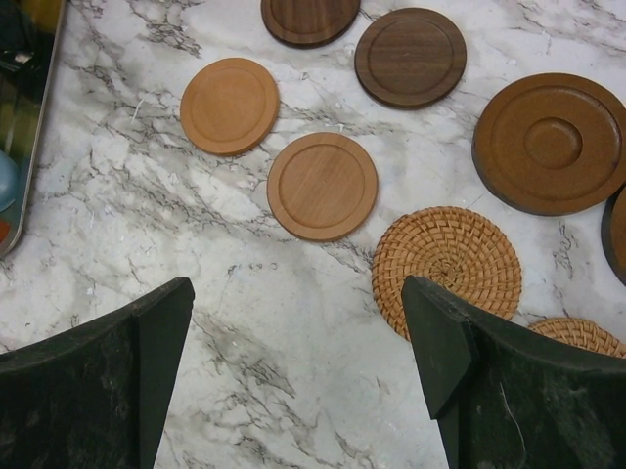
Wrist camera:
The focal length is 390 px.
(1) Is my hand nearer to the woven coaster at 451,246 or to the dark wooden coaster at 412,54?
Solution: woven coaster
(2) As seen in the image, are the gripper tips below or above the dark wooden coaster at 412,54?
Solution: below
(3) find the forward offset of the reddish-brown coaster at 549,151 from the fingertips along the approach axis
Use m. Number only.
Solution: 0.147
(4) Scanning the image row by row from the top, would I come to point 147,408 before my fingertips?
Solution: no
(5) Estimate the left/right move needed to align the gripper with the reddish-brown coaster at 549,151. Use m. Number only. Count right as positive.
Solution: 0.185
